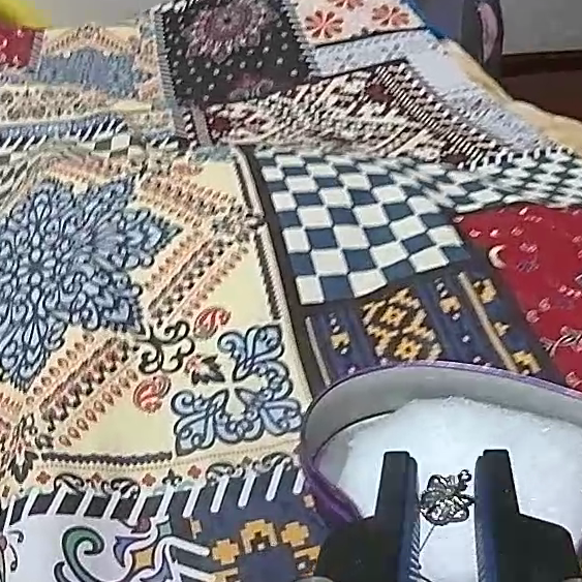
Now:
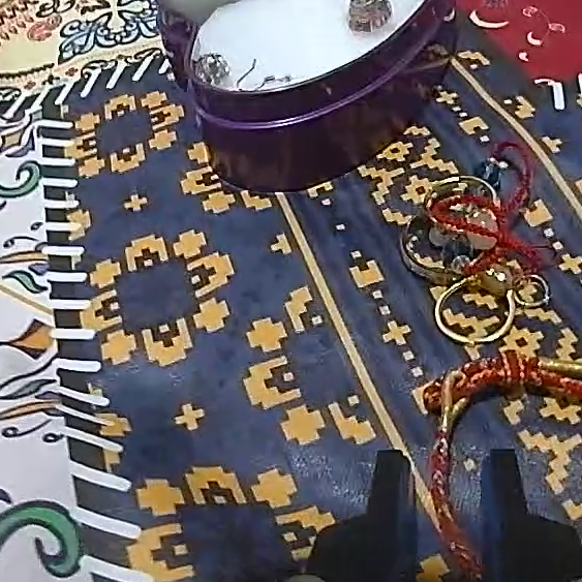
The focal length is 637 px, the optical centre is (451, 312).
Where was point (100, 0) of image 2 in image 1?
[212, 367]
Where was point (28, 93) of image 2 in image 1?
[149, 492]
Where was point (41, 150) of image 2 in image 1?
[180, 581]
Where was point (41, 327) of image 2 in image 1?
out of view
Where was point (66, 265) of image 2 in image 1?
out of view
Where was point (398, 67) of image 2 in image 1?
out of view
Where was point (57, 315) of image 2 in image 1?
out of view
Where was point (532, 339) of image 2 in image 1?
out of view
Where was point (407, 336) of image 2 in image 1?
out of view
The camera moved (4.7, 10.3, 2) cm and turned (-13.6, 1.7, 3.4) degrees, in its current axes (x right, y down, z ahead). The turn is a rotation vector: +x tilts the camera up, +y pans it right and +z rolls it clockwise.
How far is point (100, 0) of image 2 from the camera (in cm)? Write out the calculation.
Same point in image 1: (212, 367)
Lens distortion: too large to triangulate
Depth ~ 21.5 cm
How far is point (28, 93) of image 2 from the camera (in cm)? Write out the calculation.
Same point in image 1: (149, 492)
Lens distortion: too large to triangulate
Depth ~ 18.7 cm
